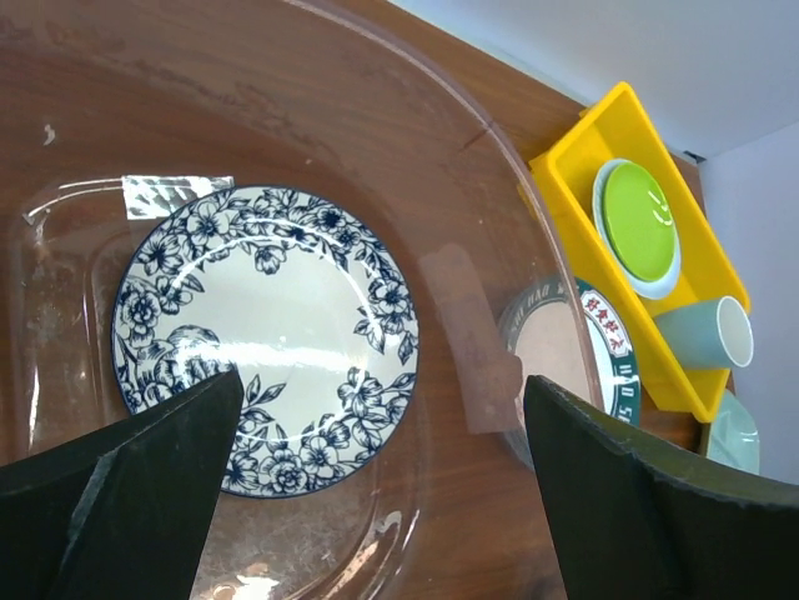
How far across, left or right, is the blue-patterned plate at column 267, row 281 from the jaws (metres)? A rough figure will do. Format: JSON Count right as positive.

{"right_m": -0.09}

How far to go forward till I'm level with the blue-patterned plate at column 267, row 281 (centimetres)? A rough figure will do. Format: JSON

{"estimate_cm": 17}

